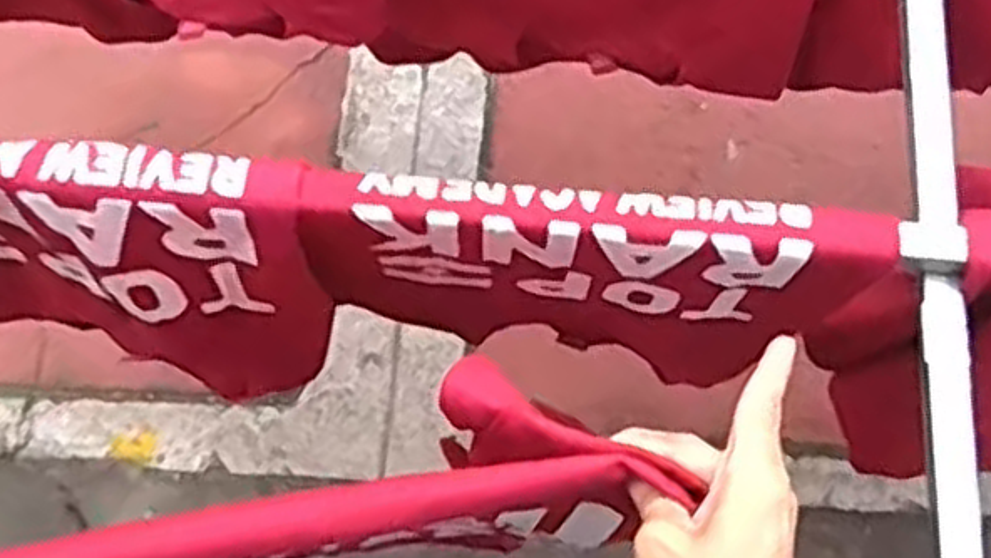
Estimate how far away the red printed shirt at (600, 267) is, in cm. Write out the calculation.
Endpoints: (299, 222), (897, 264)
True size ≈ 38.7 cm
Apparent size = √((897 − 299)² + (264 − 222)²) = 599 px
Focal length ≈ 1130 px
Distance = focal length × true size ÷ apparent size = 1130 × 38.7 ÷ 599 = 73.0 cm
